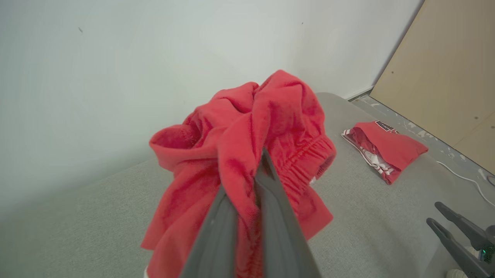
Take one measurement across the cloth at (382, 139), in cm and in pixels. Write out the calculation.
True size ~ 14.9 cm
Edge pixels: (366, 122), (407, 165)
Apparent size = sqrt((407 - 366)**2 + (165 - 122)**2) = 59 px
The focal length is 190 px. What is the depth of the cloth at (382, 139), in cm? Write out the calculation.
Depth = focal length * true size / apparent size = 190 * 14.9 / 59 = 48.0 cm
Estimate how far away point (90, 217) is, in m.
0.35
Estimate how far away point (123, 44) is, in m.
0.36
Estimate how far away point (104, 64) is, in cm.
35.9
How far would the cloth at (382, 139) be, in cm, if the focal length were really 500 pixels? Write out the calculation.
Depth = focal length * true size / apparent size = 500 * 14.9 / 59 = 126.3 cm
